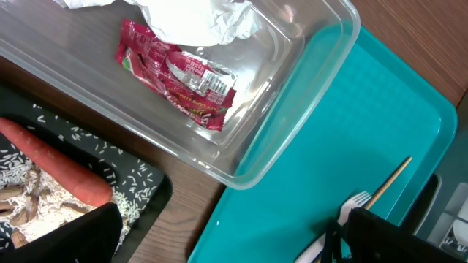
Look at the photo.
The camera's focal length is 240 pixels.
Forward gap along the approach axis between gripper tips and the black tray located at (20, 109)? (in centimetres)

Approx. 15.1 centimetres.

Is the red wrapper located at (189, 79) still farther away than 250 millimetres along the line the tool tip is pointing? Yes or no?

no

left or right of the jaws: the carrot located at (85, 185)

Left.

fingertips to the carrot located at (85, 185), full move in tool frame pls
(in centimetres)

It's 15.4 centimetres left, 8.5 centimetres down and 12.4 centimetres forward in the gripper's frame.

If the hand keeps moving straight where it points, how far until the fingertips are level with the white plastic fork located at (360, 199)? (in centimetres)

21.4 centimetres from the fingertips.

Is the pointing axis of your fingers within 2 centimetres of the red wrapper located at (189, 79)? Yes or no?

no

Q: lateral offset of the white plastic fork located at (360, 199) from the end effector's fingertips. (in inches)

7.7 inches right, more or less.

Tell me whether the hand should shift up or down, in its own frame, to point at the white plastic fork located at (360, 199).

The gripper should go down.

